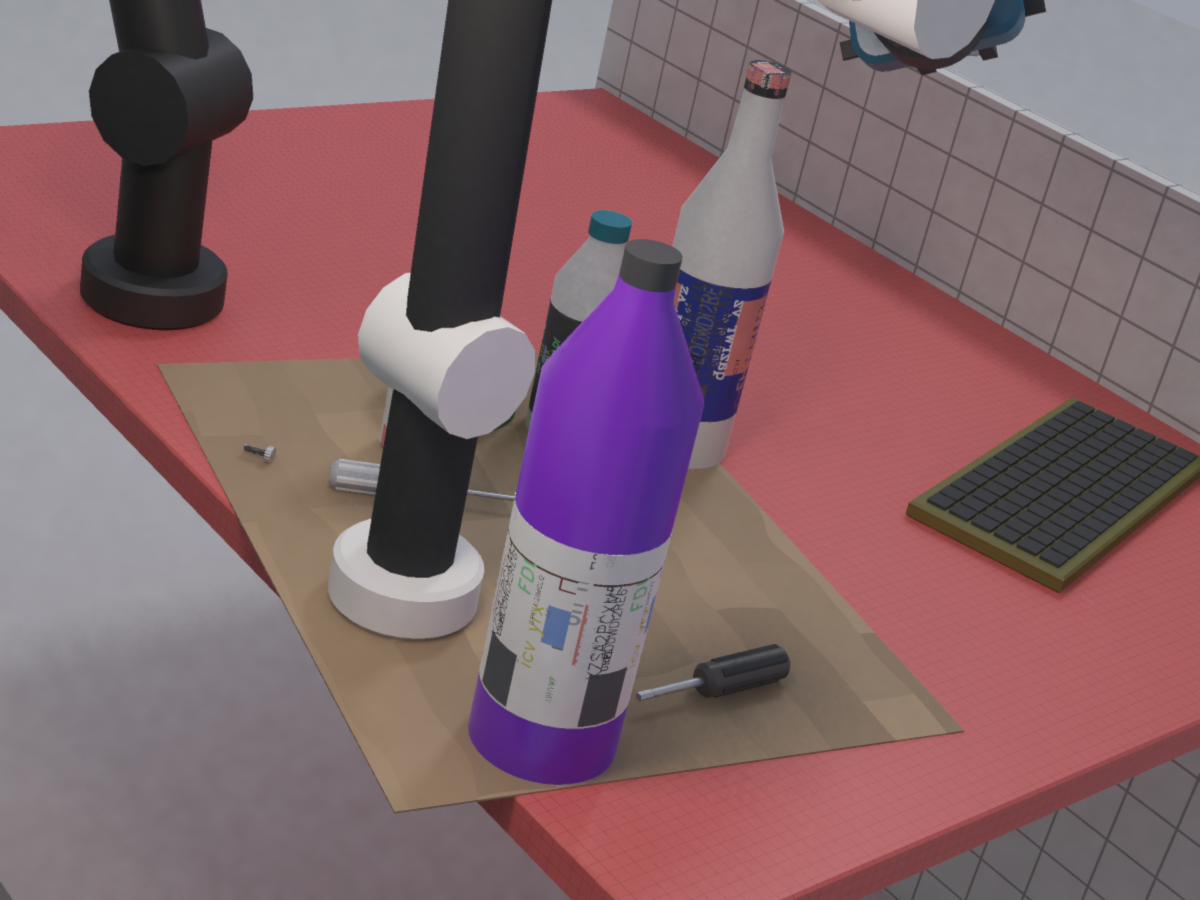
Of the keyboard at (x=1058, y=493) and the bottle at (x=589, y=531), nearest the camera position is the bottle.
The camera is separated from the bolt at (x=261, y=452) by 1.35m.
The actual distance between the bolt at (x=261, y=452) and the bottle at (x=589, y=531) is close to 0.40m.
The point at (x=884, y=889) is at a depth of 2.09m.
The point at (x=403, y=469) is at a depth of 1.17m.
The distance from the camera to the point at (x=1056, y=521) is 1.48m.
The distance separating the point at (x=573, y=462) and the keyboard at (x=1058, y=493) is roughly 0.63m.
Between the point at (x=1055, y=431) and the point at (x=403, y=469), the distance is 0.67m.
